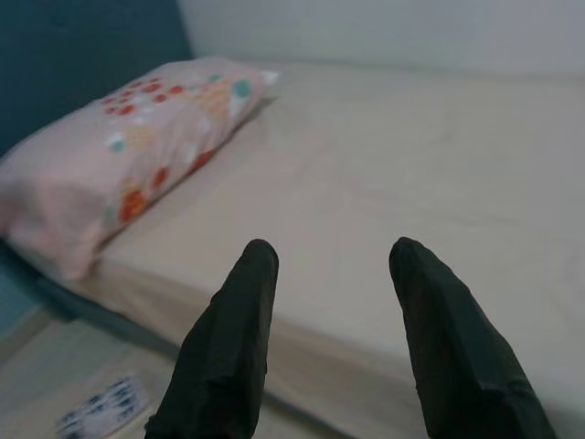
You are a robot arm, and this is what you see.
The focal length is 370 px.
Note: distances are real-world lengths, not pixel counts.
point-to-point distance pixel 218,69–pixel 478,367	90.7 cm.
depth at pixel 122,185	67.9 cm.
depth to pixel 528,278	50.6 cm.
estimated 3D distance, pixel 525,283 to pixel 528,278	1.1 cm.
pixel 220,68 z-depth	86.9 cm.
